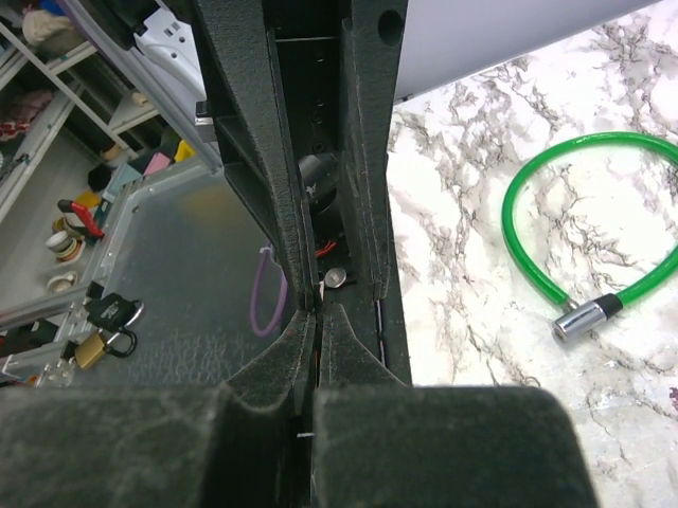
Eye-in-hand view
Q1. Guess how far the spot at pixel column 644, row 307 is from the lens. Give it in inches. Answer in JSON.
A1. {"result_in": 14.3}

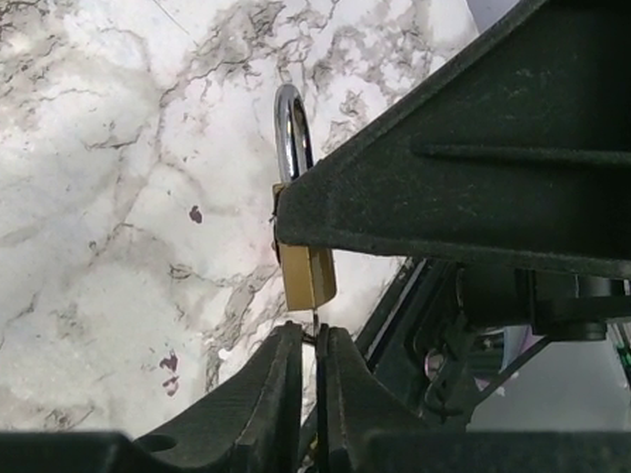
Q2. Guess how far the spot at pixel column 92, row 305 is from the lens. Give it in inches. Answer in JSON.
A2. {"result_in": 9.9}

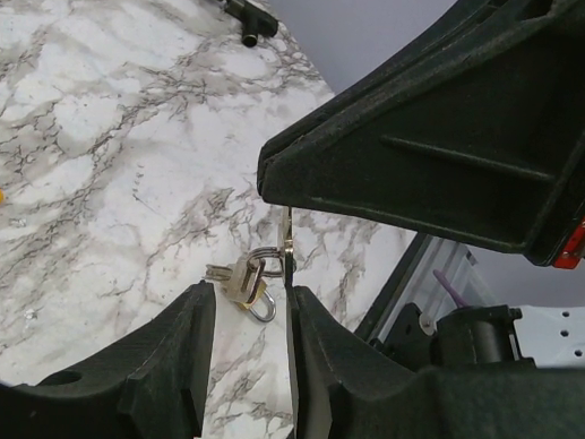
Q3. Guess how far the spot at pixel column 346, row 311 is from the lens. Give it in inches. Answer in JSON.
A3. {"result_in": 19.8}

